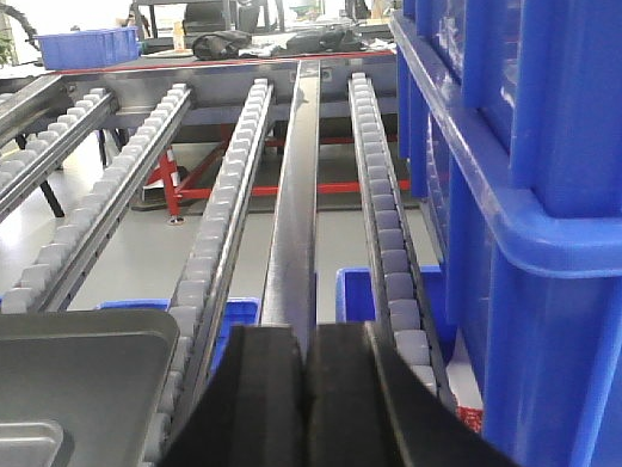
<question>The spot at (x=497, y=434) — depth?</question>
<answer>It's roughly 30.6 cm from the lens.</answer>
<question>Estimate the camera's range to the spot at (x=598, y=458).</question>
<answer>Around 28.0 cm.</answer>
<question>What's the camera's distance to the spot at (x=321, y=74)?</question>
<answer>Its depth is about 110.6 cm.</answer>
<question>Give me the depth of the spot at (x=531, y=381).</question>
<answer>That's 25.9 cm.</answer>
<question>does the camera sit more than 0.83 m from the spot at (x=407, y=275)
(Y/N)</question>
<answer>N</answer>
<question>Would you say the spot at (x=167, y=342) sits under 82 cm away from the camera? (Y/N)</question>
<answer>Y</answer>
